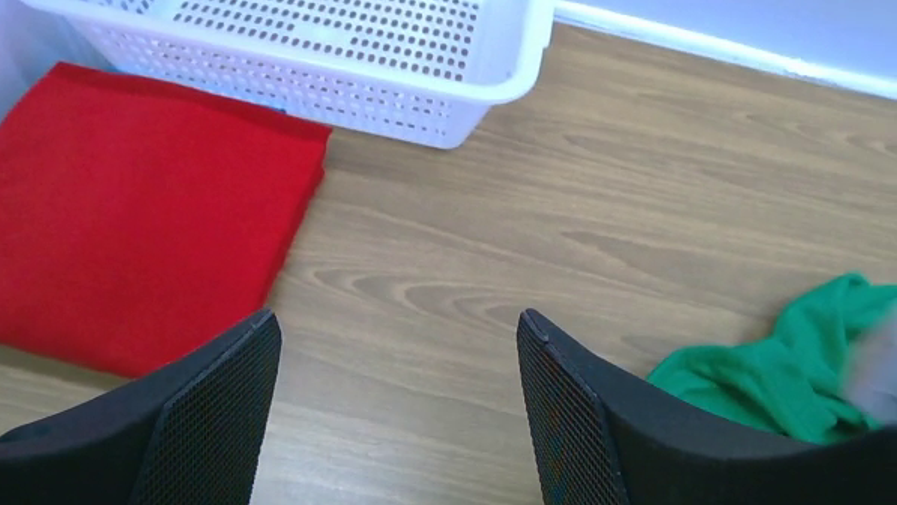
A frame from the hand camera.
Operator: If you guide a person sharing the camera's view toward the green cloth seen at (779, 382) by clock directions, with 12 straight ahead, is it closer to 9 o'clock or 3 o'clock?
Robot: 3 o'clock
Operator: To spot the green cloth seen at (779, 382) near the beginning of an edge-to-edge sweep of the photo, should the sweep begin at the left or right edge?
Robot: right
